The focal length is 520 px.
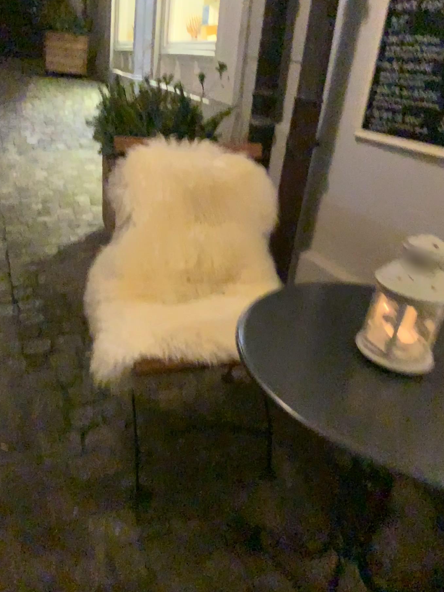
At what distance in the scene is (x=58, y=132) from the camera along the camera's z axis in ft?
14.6

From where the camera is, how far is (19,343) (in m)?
1.98

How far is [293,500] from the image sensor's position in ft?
4.86

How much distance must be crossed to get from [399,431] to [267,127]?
1.90 metres

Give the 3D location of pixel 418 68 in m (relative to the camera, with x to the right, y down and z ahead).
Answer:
(0.62, -0.71, 1.61)

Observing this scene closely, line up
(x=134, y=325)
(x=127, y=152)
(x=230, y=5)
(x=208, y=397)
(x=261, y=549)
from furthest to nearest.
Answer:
(x=230, y=5), (x=208, y=397), (x=127, y=152), (x=261, y=549), (x=134, y=325)

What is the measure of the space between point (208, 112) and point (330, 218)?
881 millimetres

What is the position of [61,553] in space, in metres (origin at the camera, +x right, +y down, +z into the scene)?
(-0.39, 0.63, 1.29)

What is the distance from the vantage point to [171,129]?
2396mm

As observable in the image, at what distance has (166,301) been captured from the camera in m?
1.51

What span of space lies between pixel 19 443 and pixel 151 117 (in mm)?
1529

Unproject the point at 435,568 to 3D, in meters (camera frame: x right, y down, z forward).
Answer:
(0.53, 0.67, 1.30)

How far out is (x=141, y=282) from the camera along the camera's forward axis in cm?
149

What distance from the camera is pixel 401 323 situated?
0.80 metres

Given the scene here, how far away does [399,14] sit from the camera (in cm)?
167

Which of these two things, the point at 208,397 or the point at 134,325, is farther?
the point at 208,397

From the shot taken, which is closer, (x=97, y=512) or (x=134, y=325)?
(x=134, y=325)

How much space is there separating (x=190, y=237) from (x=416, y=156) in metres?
0.78

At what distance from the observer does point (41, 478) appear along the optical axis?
1.46 m

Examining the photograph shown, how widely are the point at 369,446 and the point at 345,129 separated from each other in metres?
1.56

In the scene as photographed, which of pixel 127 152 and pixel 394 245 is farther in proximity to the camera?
pixel 394 245

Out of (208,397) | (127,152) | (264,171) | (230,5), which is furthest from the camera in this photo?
(230,5)

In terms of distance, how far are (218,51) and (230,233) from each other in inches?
74.5
